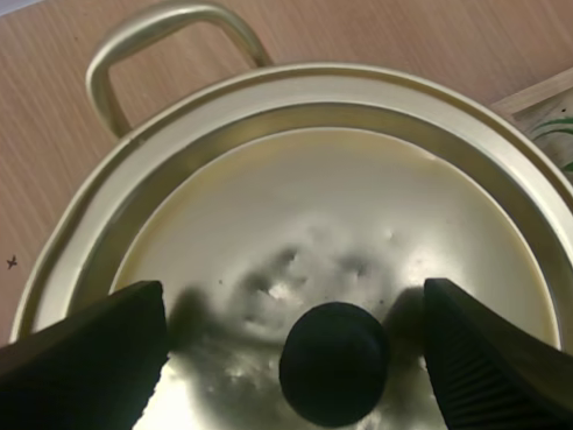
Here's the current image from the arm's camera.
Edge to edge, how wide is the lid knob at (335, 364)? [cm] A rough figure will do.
roughly 3 centimeters
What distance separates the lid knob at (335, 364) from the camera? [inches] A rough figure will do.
Somewhere near 4 inches.
